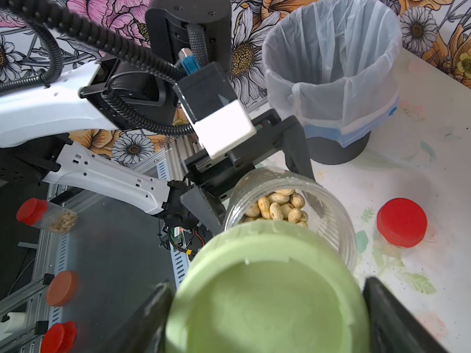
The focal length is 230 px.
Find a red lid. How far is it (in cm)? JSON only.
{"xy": [400, 215], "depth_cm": 36.8}
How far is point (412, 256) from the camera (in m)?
0.446
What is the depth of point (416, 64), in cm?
65.7
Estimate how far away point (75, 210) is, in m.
0.772
